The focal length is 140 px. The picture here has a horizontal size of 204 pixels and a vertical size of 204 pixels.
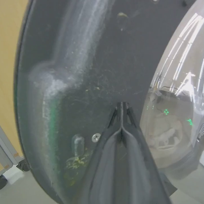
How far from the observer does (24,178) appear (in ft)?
2.28

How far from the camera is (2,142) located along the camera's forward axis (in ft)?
1.88

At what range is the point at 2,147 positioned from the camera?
58.0 centimetres

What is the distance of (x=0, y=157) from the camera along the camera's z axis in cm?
59.5

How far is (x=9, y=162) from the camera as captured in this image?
2.051 feet

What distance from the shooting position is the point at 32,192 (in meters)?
0.63

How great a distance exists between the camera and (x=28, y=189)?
64.3cm
